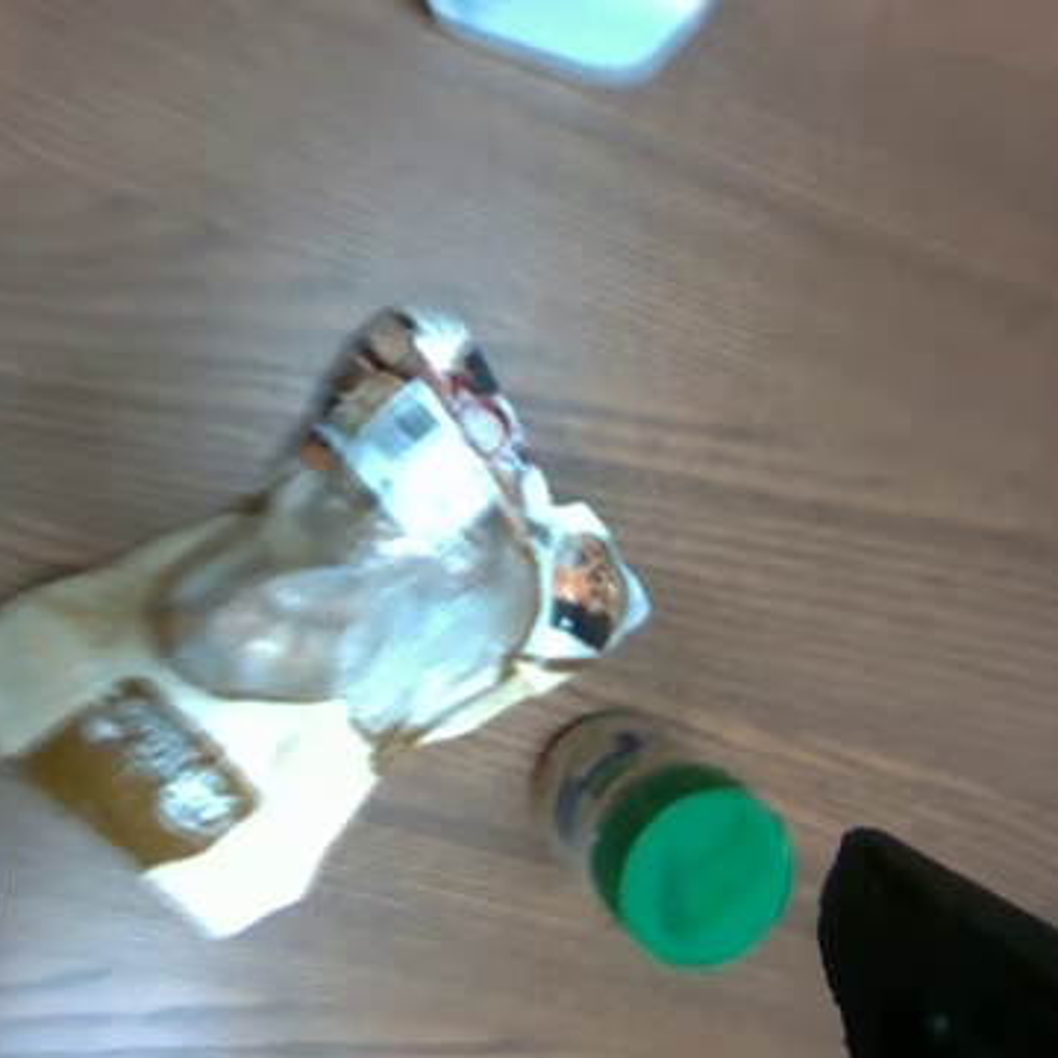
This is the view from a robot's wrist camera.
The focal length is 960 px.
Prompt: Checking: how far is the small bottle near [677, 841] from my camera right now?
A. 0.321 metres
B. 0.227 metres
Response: A. 0.321 metres

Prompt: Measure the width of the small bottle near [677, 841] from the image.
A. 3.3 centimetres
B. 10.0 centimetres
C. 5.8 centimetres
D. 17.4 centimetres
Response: C. 5.8 centimetres

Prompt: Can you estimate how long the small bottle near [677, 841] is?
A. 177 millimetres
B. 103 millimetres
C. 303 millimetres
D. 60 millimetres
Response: B. 103 millimetres

